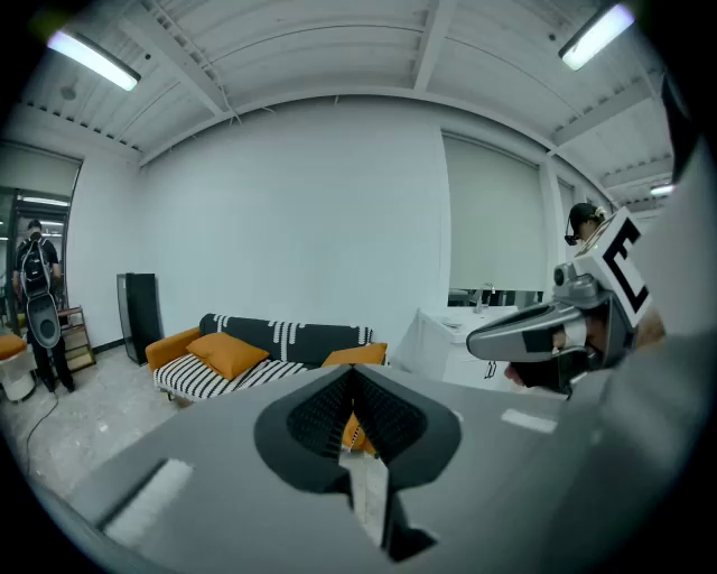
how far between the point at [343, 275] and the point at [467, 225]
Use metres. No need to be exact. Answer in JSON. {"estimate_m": 1.2}
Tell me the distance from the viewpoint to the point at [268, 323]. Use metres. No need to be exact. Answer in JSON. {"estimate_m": 1.3}
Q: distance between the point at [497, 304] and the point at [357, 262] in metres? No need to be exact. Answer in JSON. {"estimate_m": 1.4}
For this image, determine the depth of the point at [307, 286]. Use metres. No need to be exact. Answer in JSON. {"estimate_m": 1.3}
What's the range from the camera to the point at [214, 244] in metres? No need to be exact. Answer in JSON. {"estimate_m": 1.3}
